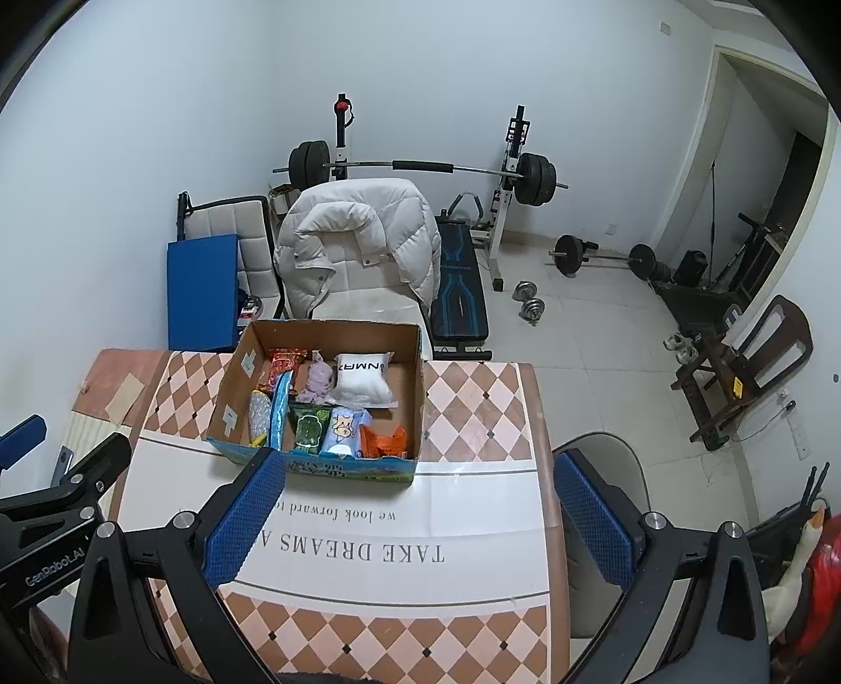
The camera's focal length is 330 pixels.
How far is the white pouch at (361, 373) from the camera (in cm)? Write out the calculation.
Physical span ≈ 9.0 cm
Edges: (361, 354), (363, 407)
Span in the image = √((363 - 361)² + (407 - 354)²) = 53 px
Distance = focal length × physical span / span in the image = 330 × 9.0 / 53 = 56.0 cm
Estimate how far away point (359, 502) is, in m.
0.44
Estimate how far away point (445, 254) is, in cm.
168.9
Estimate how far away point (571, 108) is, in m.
1.32
